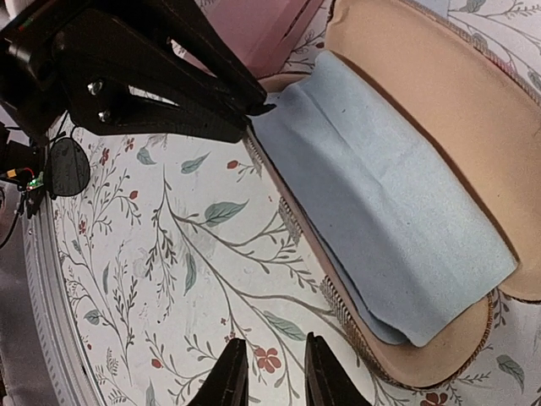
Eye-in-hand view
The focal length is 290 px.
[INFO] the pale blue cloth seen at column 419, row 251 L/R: right
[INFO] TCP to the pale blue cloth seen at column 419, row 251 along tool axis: 0.023 meters
